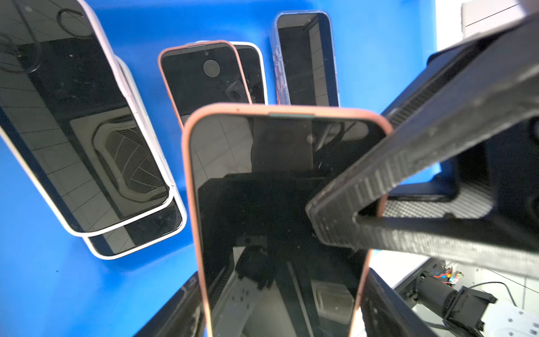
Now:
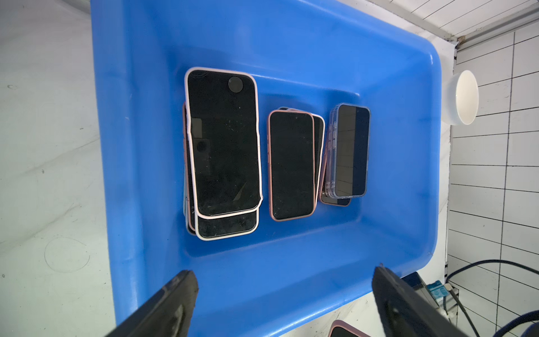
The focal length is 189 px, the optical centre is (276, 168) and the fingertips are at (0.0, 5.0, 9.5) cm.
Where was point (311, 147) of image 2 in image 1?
[243, 93]
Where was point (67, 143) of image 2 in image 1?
out of view
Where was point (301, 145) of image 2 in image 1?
[227, 95]
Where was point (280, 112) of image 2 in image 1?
[176, 53]
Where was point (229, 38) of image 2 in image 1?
out of view
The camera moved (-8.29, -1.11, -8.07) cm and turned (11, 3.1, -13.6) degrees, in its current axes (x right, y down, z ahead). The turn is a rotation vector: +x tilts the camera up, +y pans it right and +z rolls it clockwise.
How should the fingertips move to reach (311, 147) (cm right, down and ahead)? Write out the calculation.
In image 1: (243, 93)
Lens distortion: small
With the camera's turn undone = (243, 93) rotated by (-11, -3.1, 13.6) degrees = (248, 125)
Parallax in x = 248 - 311 = -63 px
Pixels from centre = 248 - 276 = -28 px
Depth = (focal length * move right - pixels from centre * move ahead) / parallax = (189 * (-8.29) - (-28) * (-8.07)) / (-63) = (-1566.81 - 225.96) / (-63) = -1792.77 / (-63) = 28.5 cm
Right of the camera ~ 5.3 cm
Down from the camera ~ -3.0 cm
From the fingertips = (right, down, depth) - fingertips = (5.3, -3.0, 28.5) - (0.0, 5.0, 9.5) = (5.3, -8.0, 19.0) cm
Would closing now pinch that exact spot? no
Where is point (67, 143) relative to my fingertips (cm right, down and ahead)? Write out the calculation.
In image 1: out of view, so can't triangulate
Estimated depth ~ 19.5 cm
Right of the camera ~ -21.6 cm
Down from the camera ~ -2.4 cm
From the fingertips = (right, down, depth) - fingertips = (-21.6, -2.4, 19.5) - (0.0, 5.0, 9.5) = (-21.6, -7.4, 10.0) cm
Would closing now pinch that exact spot? no
